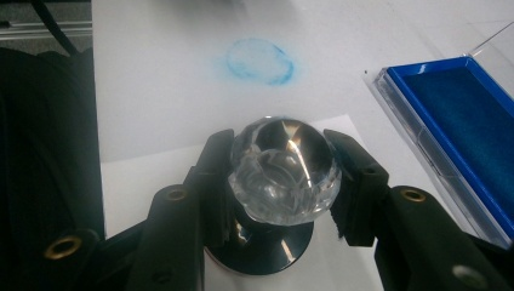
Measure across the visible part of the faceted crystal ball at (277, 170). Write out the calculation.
True span ≈ 3.5 cm
Endpoints: (233, 167), (340, 176)
Span in pixels = √((340 - 233)² + (176 - 167)²) = 107 px
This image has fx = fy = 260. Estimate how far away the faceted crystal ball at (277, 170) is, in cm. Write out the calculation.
Distance from the camera = focal length × true span / span in pixels = 260 × 3.5 / 107 = 8.5 cm
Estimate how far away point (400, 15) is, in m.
0.254
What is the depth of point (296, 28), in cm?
21.5
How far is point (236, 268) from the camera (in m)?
0.095
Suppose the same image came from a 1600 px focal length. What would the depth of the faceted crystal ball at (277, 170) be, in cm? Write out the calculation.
Distance from the camera = focal length × true span / span in pixels = 1600 × 3.5 / 107 = 52.3 cm
